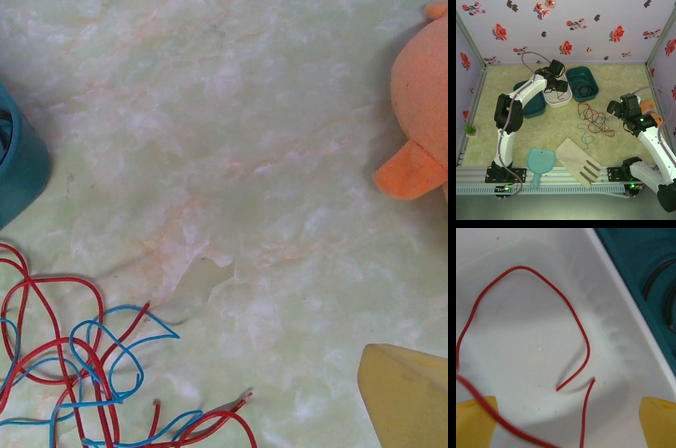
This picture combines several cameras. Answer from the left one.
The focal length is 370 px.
If the end effector should aim straight at the orange plush toy at <429, 112>, what in-plane move is needed in millimetres?
Right: 149mm, up: 44mm.
L/R offset to the teal bin at <18, 187> from the tips in millimetres?
Left: 122mm.
